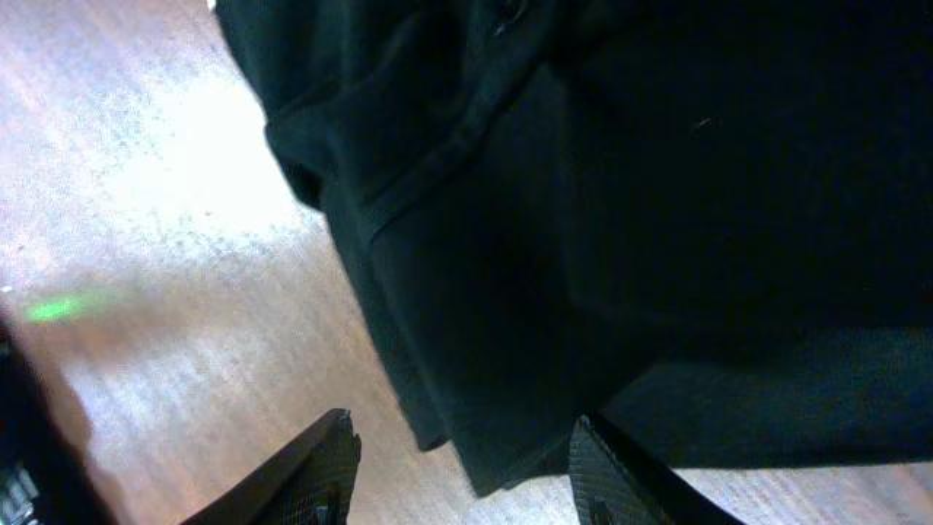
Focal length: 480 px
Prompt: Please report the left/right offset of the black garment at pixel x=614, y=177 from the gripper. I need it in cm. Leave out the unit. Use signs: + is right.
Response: +2.7

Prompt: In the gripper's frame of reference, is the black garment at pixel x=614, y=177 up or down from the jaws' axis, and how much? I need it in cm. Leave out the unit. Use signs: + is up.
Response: +5.0

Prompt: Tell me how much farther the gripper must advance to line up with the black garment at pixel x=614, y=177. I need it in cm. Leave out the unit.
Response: 1.1

